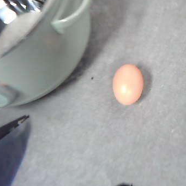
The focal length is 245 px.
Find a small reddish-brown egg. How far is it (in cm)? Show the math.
Position in the image: (128, 84)
Endpoints: (128, 64), (128, 105)
Size in the image = 105 - 64 = 41 px
Real size ≈ 5.7 cm
Depth = focal length × real size / size in the image = 245 × 5.7 / 41 = 34.1 cm
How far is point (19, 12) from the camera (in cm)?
42.0
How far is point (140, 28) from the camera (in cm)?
40.2
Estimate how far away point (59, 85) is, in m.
0.392
